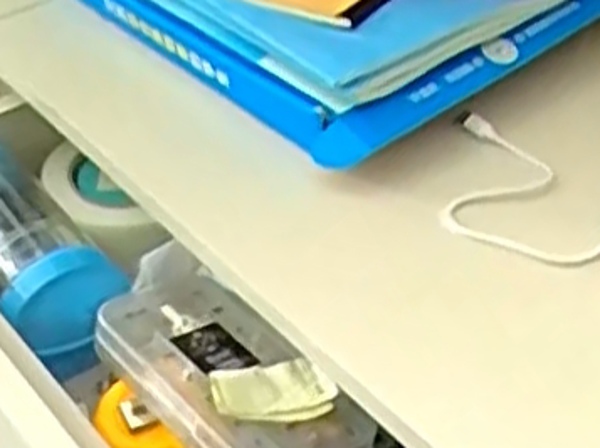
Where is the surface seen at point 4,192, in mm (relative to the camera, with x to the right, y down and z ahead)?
(-210, -23, 773)

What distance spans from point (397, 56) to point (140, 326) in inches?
8.66

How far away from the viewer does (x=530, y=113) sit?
26.54 inches

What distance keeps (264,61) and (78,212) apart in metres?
0.187

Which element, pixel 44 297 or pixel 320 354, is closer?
pixel 320 354

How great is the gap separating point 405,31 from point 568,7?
0.119 metres

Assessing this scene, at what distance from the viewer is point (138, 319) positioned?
62.8 centimetres

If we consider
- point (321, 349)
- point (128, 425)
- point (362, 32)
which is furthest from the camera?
point (362, 32)

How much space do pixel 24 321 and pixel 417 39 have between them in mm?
292

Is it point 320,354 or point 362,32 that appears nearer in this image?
point 320,354

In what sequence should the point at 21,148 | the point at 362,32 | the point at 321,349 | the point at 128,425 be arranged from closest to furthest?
the point at 321,349, the point at 128,425, the point at 362,32, the point at 21,148

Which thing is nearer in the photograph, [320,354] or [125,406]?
[320,354]

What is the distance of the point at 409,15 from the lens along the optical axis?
68.5cm

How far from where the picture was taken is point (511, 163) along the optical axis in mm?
643

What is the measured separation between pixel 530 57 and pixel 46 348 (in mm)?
348

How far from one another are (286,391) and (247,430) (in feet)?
0.122

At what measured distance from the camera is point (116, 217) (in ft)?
2.581

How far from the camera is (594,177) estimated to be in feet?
2.067

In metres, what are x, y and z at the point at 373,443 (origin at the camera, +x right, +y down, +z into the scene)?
(0.039, 0.115, 0.575)

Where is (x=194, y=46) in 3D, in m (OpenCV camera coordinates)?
(-0.071, -0.118, 0.736)

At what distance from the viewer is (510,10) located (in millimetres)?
707

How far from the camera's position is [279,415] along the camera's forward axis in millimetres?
563

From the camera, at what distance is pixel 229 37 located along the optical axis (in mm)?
701
